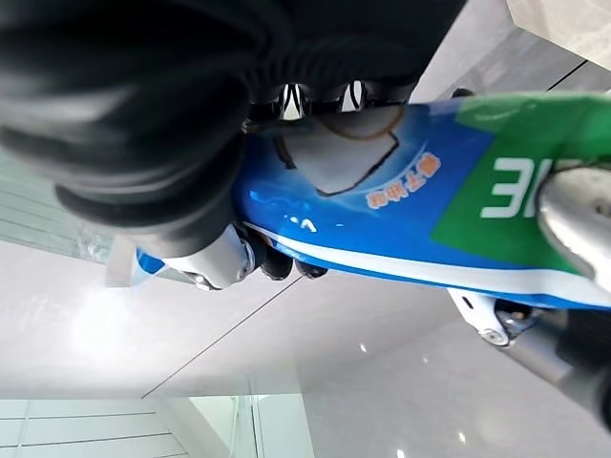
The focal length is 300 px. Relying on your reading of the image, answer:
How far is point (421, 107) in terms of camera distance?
10.6cm

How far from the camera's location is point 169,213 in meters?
0.072

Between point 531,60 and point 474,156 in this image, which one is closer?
point 474,156

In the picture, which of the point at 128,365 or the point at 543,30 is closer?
the point at 543,30

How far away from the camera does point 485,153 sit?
0.108 metres

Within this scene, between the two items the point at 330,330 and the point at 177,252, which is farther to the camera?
the point at 330,330

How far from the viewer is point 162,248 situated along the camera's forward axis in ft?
0.277

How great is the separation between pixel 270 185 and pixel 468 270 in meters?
0.068

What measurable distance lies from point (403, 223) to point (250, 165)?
2.22 inches

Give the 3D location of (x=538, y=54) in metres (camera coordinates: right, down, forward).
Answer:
(0.444, -0.339, 0.534)

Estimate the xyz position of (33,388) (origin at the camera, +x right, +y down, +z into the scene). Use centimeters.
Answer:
(-91.7, 51.9, 106.4)

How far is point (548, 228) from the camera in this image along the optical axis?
0.275 ft

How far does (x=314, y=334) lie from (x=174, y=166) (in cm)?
129.3

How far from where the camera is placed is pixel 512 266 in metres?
0.090

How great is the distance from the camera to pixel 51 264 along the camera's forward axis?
0.627m

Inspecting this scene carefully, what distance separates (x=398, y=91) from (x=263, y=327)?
107.6cm

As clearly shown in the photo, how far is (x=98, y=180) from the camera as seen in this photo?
0.061m
